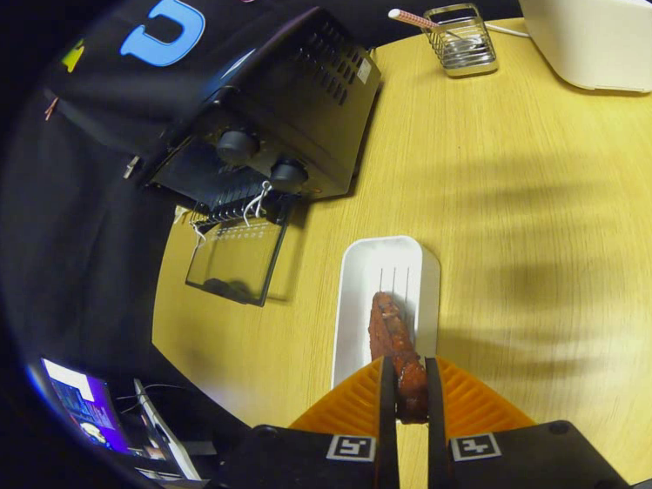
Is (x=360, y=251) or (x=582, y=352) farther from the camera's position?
(x=360, y=251)

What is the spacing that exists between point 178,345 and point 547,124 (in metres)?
0.81

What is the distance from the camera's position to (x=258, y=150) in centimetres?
23.9

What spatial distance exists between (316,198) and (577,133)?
296 mm

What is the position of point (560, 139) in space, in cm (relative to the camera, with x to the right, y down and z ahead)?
(20.5, -11.6, 17.9)

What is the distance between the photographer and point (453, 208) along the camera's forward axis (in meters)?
0.23

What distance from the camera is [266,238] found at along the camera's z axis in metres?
0.40

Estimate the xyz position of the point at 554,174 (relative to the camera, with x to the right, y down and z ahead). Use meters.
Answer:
(0.187, -0.072, 0.177)

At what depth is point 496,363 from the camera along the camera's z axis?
16.7cm

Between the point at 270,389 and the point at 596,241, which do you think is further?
the point at 270,389

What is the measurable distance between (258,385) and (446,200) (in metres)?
0.35

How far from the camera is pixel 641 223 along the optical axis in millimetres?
114

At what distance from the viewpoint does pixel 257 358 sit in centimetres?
35.6

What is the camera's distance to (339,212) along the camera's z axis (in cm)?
32.6

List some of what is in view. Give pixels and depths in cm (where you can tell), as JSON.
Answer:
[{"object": "round wooden table", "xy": [555, 254], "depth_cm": 16.2}, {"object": "small wire basket", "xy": [463, 41]}, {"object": "white rectangular tray", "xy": [365, 288], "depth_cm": 24.4}, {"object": "black toaster oven", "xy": [283, 110], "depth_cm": 22.7}, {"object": "lit screen", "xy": [86, 409]}, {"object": "white toaster-like appliance", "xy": [591, 32]}]

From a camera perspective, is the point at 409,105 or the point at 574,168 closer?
the point at 574,168

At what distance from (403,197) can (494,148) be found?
0.11 meters

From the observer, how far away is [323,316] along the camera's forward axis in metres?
0.29
